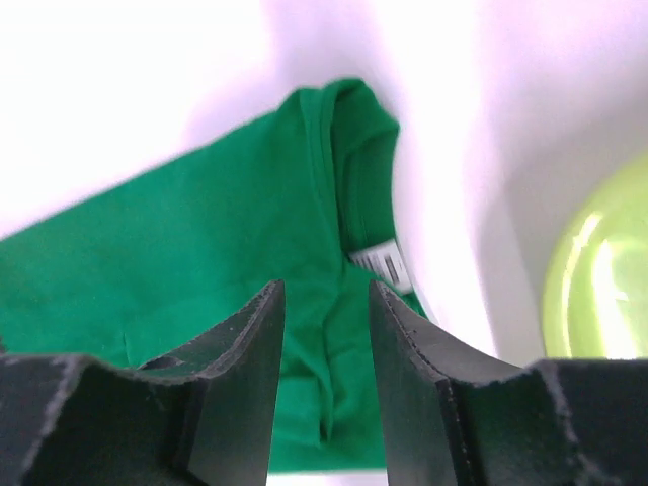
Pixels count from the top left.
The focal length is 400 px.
[request] Find the left/right offset of the dark green t-shirt at 203,253 relative to the tips of the gripper. (in centimetres) Positive means right.
[reply] -8
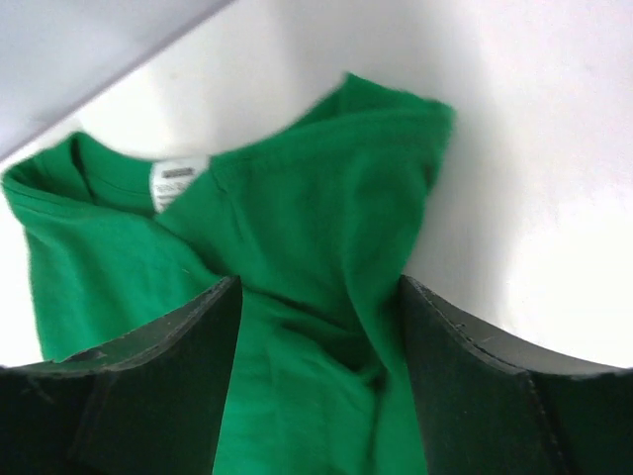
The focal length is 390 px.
[request] Find the left/right offset of the white neck label at 179,182 relative to the tips of the gripper. (in centimetres) Use signs: + is right.
[reply] -8
